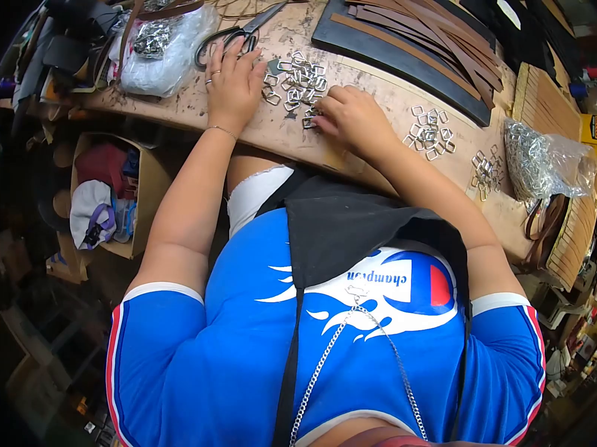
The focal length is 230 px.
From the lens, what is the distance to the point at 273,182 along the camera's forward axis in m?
0.39

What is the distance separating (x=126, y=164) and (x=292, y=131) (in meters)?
0.51

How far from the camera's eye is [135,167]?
0.51 metres

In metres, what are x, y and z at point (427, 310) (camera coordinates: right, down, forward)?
(0.106, 0.074, 0.160)

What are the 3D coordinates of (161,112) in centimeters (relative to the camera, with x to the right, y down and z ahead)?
(-26.9, -21.1, 34.8)

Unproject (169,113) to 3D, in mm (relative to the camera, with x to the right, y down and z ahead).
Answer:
(-248, -205, 348)

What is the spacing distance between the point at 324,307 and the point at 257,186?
10.93 inches

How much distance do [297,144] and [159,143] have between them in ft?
1.23

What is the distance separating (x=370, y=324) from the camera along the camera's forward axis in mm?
169

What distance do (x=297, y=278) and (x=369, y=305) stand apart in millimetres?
65

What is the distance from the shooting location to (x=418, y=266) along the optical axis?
7.39 inches

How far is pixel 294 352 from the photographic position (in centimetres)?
14.2

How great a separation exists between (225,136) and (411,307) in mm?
325

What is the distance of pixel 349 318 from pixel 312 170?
0.29 meters

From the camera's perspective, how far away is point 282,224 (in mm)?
224

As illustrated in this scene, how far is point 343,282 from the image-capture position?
0.19 metres

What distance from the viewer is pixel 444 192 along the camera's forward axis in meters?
0.26

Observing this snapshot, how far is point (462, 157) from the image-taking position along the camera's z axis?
1.204 feet
